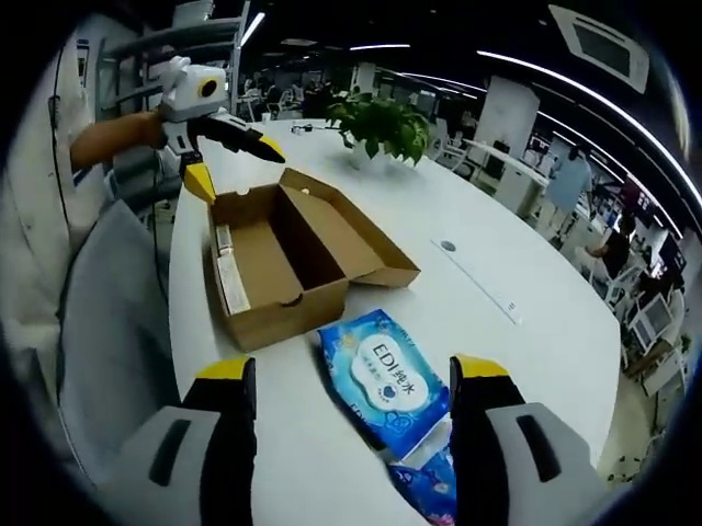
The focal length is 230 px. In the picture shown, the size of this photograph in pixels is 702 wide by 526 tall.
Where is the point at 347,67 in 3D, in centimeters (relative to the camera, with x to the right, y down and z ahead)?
(-14.2, -512.0, 462.8)

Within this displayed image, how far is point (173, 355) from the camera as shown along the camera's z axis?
23.3 centimetres

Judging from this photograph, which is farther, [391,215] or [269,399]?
[391,215]

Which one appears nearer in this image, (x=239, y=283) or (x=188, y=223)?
(x=239, y=283)

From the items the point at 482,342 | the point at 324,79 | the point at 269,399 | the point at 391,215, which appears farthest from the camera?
the point at 324,79

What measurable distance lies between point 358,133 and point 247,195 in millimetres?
443

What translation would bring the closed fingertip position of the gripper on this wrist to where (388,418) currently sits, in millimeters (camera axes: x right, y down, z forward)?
(29, 122, 82)

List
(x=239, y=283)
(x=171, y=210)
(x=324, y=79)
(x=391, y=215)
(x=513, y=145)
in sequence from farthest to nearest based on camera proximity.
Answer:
(x=324, y=79) > (x=513, y=145) > (x=171, y=210) > (x=391, y=215) > (x=239, y=283)

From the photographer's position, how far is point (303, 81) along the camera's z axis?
4603mm

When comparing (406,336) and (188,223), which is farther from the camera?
(188,223)

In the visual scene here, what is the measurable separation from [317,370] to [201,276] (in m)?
0.260

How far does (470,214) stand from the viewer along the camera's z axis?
700 millimetres

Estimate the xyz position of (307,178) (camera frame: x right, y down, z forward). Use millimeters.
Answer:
(-99, -178, 485)

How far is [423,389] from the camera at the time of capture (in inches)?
9.33

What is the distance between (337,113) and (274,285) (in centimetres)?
62.2

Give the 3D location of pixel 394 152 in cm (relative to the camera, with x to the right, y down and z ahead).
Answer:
(13.8, -34.9, 69.9)

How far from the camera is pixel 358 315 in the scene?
0.349 metres

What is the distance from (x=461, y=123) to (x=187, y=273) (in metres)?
6.199

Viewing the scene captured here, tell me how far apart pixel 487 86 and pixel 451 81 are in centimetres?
94.8

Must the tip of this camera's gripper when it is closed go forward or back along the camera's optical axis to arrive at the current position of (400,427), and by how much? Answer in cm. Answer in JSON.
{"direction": "forward", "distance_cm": 7.3}

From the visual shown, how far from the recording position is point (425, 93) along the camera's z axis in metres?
4.684

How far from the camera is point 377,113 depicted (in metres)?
0.599

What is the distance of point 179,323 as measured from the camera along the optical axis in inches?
10.69

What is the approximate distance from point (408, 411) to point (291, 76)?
6.631m

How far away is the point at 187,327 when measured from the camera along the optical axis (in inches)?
10.69

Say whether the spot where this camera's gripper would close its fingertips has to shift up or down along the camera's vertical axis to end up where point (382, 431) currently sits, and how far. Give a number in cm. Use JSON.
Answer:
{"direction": "down", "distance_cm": 13.1}

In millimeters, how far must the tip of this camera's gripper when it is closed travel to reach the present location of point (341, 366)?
144
